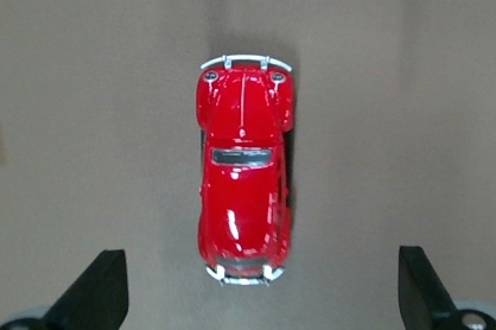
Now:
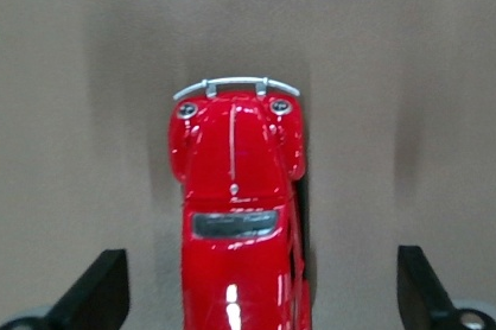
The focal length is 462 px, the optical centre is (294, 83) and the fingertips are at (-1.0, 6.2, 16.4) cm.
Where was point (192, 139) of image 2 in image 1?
[213, 97]
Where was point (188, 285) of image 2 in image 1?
[205, 198]
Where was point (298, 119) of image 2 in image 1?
[289, 88]
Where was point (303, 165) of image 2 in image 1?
[291, 122]
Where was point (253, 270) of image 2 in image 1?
[252, 189]
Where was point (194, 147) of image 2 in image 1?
[214, 103]
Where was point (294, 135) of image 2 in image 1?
[286, 99]
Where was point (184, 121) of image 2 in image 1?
[208, 84]
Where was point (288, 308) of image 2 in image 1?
[275, 221]
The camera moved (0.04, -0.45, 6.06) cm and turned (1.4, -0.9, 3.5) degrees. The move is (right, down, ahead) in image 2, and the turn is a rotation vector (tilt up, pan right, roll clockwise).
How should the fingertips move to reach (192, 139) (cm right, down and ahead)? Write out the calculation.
In image 1: (213, 97)
Lens distortion: small
Corrected for the turn = (213, 97) rotated by (-1.4, 0.9, -3.5) degrees = (222, 113)
Shift in x = 222 − 192 = 30 px
Pixels from centre = 222 − 294 = -72 px
Depth = (focal length × move right − pixels from centre × move ahead) ÷ shift = (462 × 0.04 − (-72) × 6.06) ÷ 30 = (18.48 − (-436.32)) ÷ 30 = 454.8 ÷ 30 = 15.2 cm
Right of the camera = (x − centre x) × depth ÷ focal length = (192 − 294) × 15.2 ÷ 462 = -3.4 cm
Down from the camera = (y − centre y) × depth ÷ focal length = (139 − 83) × 15.2 ÷ 462 = 1.8 cm
Offset = (right, down, depth) − fingertips = (-3.4, 1.8, 15.2) − (-1.0, 6.2, 16.4) = (-2.4, -4.4, -1.2) cm
Would the fingertips close on that exact spot? no
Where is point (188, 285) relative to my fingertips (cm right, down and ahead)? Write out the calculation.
In image 1: (205, 198)
Lens distortion: small
Corrected for the turn = (205, 198) rotated by (-1.4, 0.9, -3.5) degrees = (219, 215)
Shift in y = 215 − 285 = -70 px
Pixels from centre = 215 − 83 = 132 px
Depth = (focal length × move down − pixels from centre × move ahead) ÷ shift = (462 × (-0.45) − 132 × 6.06) ÷ (-70) = (-207.9 − 799.92) ÷ (-70) = -1007.82 ÷ (-70) = 14.4 cm
Right of the camera = (x − centre x) × depth ÷ focal length = (188 − 294) × 14.4 ÷ 462 = -3.3 cm
Down from the camera = (y − centre y) × depth ÷ focal length = (285 − 83) × 14.4 ÷ 462 = 6.3 cm
Offset = (right, down, depth) − fingertips = (-3.3, 6.3, 14.4) − (-1.0, 6.2, 16.4) = (-2.3, 0.1, -2.0) cm
Would the fingertips close on that exact spot? maybe
